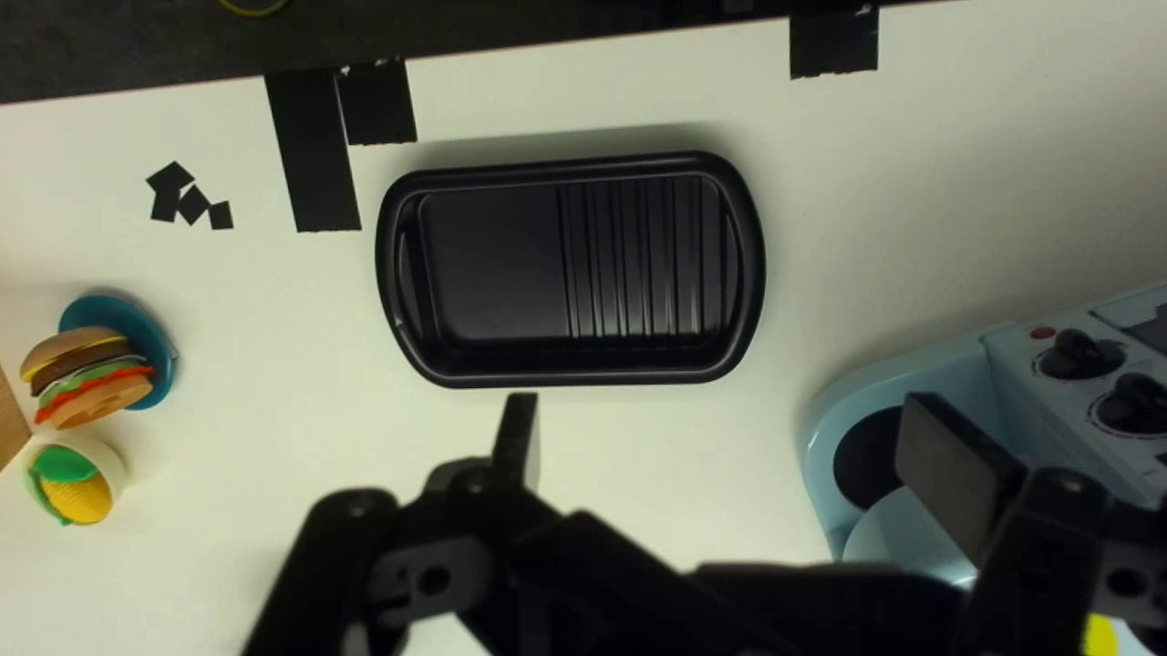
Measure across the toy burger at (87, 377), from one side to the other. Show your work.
Real size: about 6.9 cm
Opposite edges: (70, 330), (101, 416)
Apparent size = sqrt((101 - 70)^2 + (416 - 330)^2) = 91 px
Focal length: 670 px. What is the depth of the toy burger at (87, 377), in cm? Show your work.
Distance from the camera = focal length * real size / apparent size = 670 * 6.9 / 91 = 50.8 cm
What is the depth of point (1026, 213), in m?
0.415
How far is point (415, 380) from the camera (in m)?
0.521
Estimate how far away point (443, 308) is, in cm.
49.5
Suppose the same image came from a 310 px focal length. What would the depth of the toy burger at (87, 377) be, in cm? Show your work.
Distance from the camera = focal length * real size / apparent size = 310 * 6.9 / 91 = 23.5 cm
